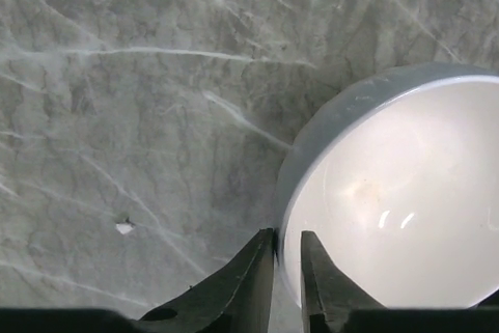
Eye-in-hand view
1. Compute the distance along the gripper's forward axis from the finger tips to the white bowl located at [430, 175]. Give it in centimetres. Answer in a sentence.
Moving straight along its axis, the tool tip reaches the level of the white bowl located at [430, 175] after 5.0 cm.
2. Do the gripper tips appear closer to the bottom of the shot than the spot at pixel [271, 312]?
No.
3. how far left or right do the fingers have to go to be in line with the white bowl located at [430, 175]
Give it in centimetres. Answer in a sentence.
The side-to-side move that centers the gripper on the white bowl located at [430, 175] is 6.8 cm to the right.
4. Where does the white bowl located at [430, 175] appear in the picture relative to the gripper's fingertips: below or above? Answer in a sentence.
The white bowl located at [430, 175] appears above the gripper's fingertips in the picture.
